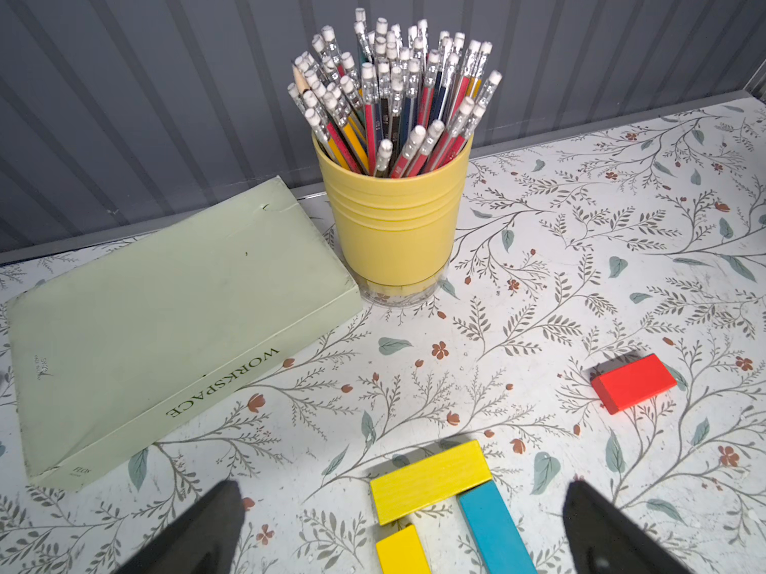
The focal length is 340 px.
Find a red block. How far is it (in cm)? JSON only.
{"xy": [639, 381], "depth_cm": 29.0}
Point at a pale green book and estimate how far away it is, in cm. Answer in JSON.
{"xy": [173, 320], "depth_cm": 30.0}
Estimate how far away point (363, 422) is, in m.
0.294
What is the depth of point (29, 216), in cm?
40.4
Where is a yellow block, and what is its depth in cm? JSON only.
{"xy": [450, 472], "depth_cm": 26.0}
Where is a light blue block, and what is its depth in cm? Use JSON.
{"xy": [504, 552], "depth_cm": 23.4}
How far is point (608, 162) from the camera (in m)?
0.458
